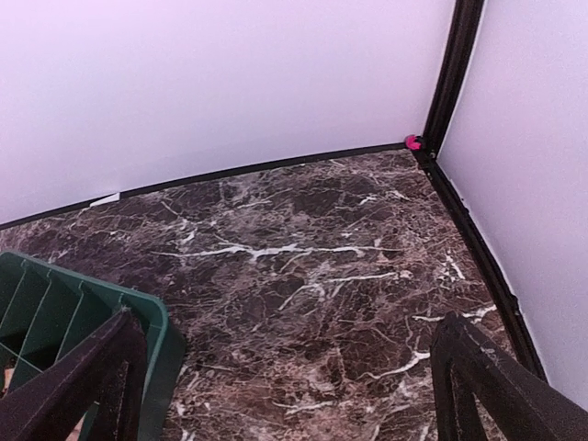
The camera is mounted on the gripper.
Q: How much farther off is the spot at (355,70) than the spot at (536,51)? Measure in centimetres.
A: The distance from the camera to the spot at (355,70) exceeds that to the spot at (536,51) by 15 cm.
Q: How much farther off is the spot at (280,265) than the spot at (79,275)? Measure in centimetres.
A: The distance from the camera to the spot at (280,265) exceeds that to the spot at (79,275) by 9 cm.
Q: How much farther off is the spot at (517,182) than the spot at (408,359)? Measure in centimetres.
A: The distance from the camera to the spot at (517,182) exceeds that to the spot at (408,359) by 5 cm.
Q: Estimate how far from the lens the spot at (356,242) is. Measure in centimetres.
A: The range from the camera to the spot at (356,242) is 40 cm.
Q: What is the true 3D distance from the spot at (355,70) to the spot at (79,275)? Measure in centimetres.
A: Going straight from the spot at (355,70) to the spot at (79,275) covers 44 cm.
